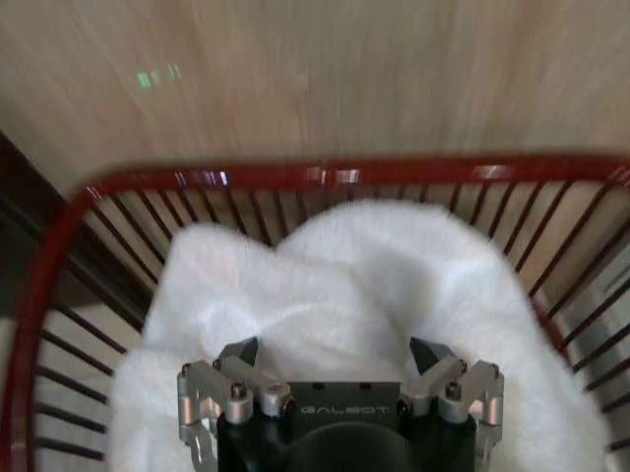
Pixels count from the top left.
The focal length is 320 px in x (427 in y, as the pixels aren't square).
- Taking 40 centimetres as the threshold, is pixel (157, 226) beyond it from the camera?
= No
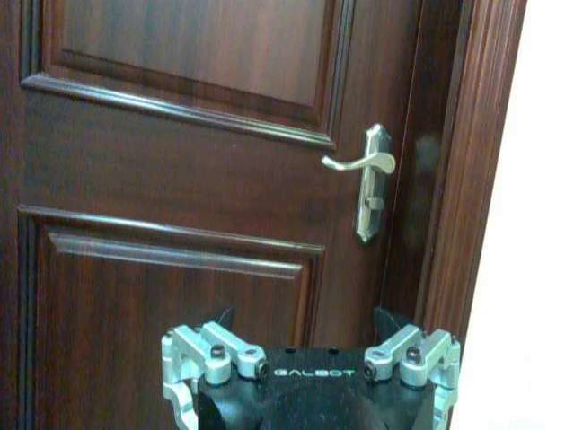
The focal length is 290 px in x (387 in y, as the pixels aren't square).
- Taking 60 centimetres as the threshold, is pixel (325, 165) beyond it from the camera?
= No
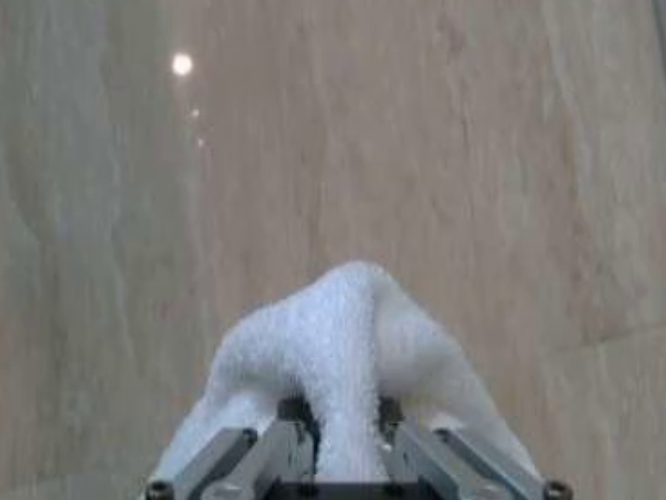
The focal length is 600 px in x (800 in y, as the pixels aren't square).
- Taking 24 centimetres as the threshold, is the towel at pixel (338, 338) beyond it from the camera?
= No
